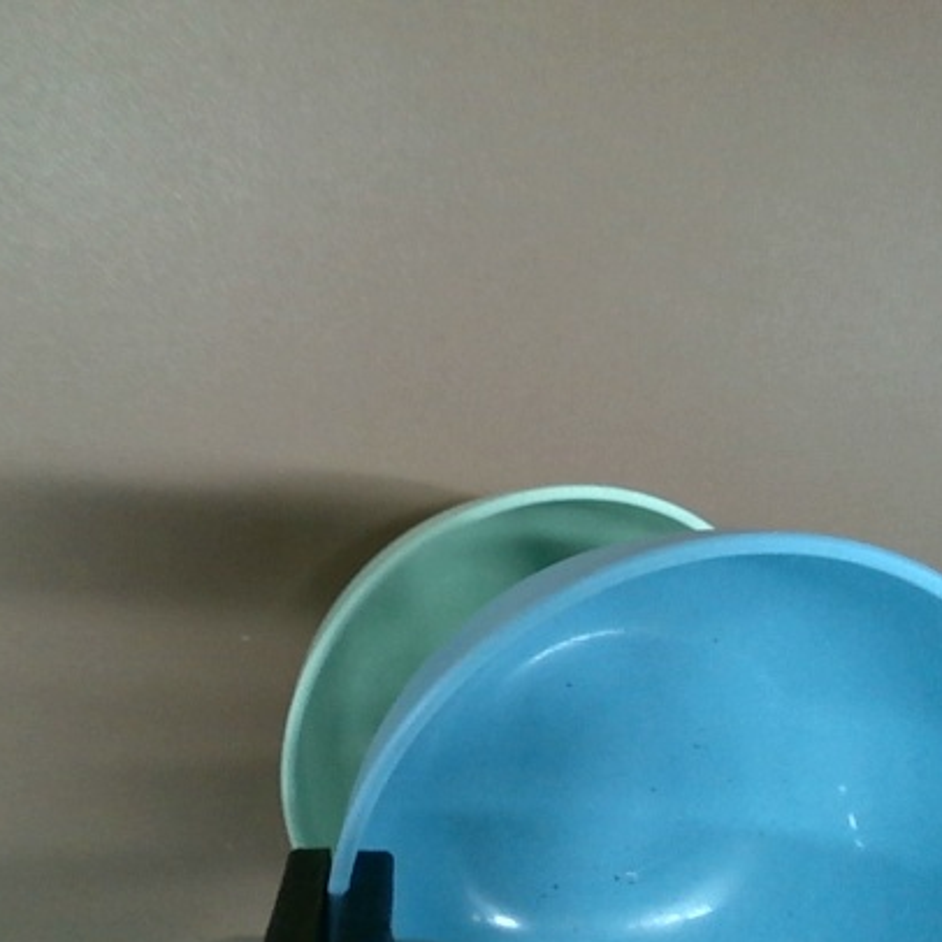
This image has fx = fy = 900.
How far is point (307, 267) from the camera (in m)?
0.235
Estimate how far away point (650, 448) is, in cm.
27.0
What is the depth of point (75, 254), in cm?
22.2
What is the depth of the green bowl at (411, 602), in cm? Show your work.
Actual size ≈ 10.1 cm
Edge pixels: (282, 761), (606, 487)
Size in pixels = sqrt((606 - 282)^2 + (761 - 487)^2) = 424 px
Distance from the camera = focal length * actual size / size in pixels = 900 * 10.1 / 424 = 21.4 cm
